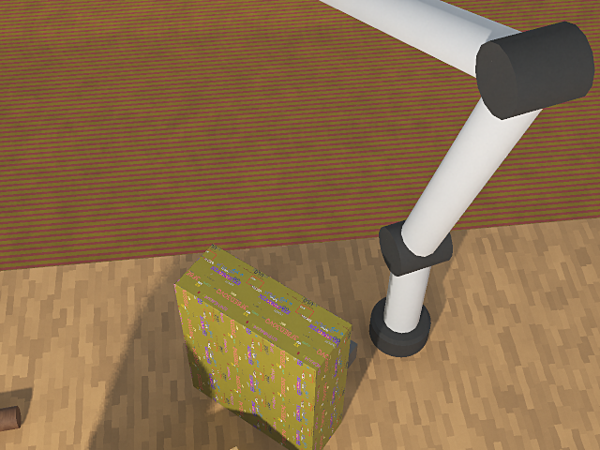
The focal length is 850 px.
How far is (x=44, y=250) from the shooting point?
2.161 meters

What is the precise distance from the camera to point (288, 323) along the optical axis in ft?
2.599

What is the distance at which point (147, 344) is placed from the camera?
1019 millimetres

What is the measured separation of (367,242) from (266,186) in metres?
1.205

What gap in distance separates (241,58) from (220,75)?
97mm

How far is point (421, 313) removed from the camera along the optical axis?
1008 mm

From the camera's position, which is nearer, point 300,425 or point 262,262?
point 300,425

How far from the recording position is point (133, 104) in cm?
249.1

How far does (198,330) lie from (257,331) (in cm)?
9.8

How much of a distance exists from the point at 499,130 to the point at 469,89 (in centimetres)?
198.3

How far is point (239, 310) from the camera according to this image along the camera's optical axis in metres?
0.801

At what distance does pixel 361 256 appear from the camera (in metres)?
1.102

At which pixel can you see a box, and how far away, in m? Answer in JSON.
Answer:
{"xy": [263, 350], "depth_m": 0.798}

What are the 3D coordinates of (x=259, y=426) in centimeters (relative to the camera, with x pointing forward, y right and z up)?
(94.2, -4.5, -22.2)

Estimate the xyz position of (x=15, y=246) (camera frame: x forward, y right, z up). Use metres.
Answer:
(2.169, -0.724, -0.054)

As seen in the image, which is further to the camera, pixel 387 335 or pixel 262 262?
pixel 262 262

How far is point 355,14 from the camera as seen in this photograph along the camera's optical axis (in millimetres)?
769
